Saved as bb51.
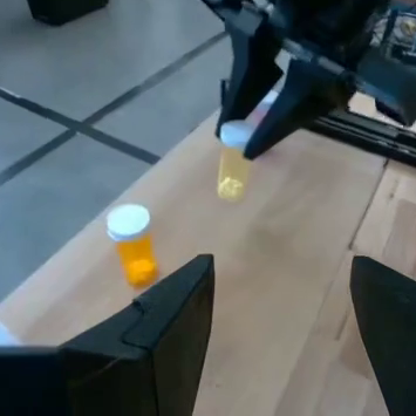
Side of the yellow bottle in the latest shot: left.
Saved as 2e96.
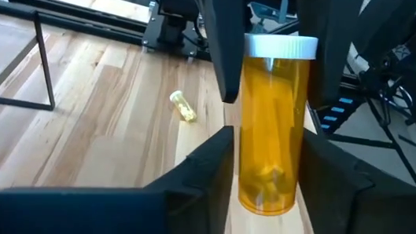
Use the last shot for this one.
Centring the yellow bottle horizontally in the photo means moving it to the left.
